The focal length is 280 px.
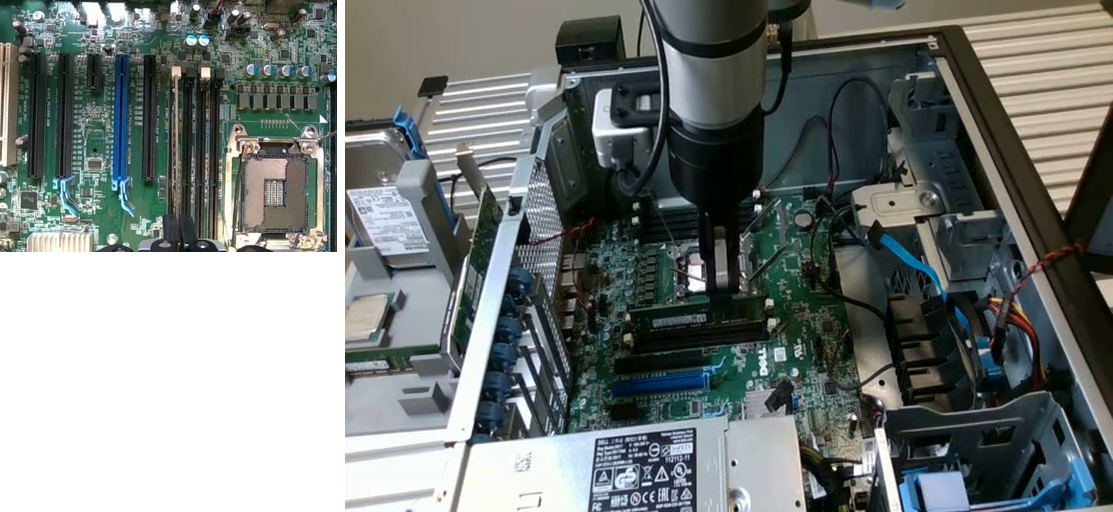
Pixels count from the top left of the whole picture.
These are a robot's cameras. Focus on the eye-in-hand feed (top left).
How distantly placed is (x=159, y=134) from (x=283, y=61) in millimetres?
111

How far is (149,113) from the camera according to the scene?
0.20m

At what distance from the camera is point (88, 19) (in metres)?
0.20

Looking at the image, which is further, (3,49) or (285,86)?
(285,86)

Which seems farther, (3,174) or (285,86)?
(285,86)

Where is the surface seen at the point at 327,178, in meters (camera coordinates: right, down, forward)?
(0.122, 0.040, 0.218)

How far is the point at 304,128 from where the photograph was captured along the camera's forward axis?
0.709ft

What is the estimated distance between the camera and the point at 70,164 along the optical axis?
20.1 centimetres

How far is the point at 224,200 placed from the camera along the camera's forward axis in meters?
0.21

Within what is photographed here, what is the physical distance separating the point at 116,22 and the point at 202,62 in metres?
0.07

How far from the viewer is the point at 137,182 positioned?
20.6cm

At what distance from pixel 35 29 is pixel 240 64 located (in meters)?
0.16

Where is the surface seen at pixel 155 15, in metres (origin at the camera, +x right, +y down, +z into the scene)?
(-0.010, -0.085, 0.208)

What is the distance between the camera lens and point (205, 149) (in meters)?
0.21

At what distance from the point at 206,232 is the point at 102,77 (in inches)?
5.45

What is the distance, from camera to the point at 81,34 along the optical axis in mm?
204
